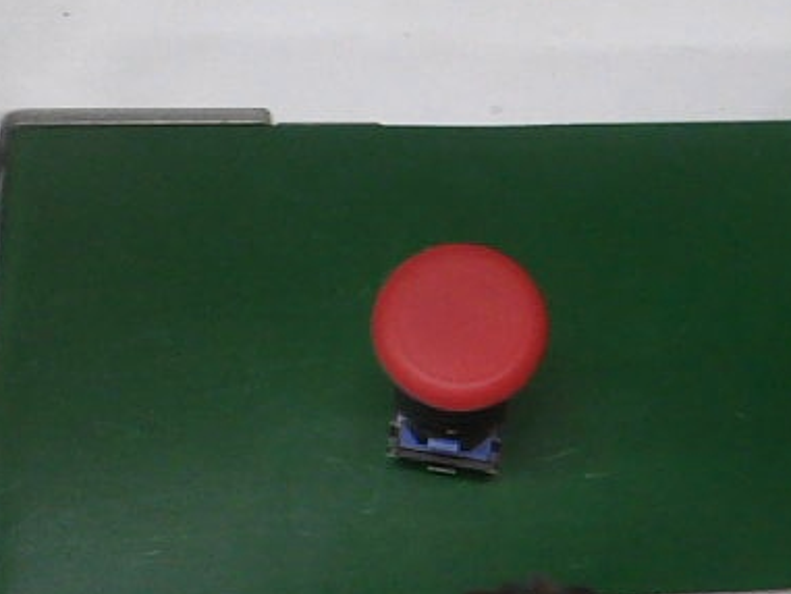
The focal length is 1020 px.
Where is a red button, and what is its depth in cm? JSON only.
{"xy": [461, 314], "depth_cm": 23.9}
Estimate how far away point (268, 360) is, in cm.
29.3
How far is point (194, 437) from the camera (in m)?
0.285
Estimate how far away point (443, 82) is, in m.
0.398
